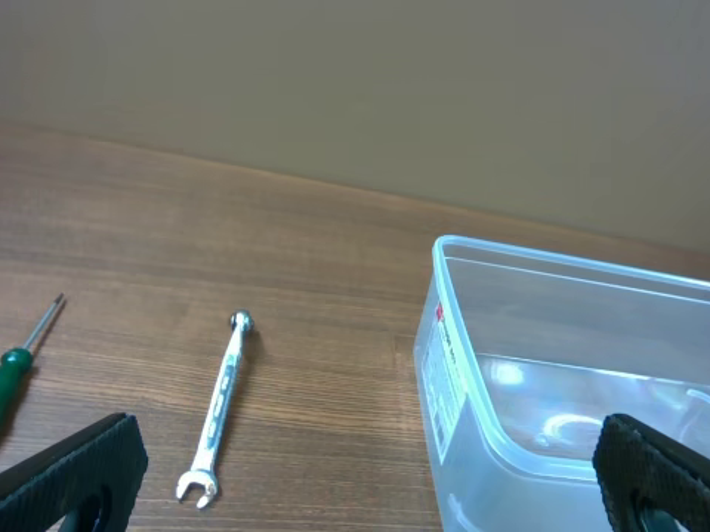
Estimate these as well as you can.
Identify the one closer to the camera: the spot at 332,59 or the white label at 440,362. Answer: The white label at 440,362
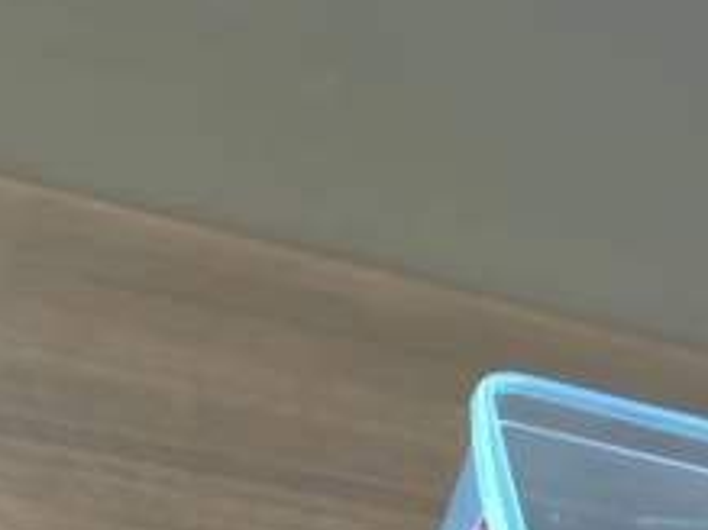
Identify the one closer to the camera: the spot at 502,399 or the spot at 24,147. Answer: The spot at 502,399
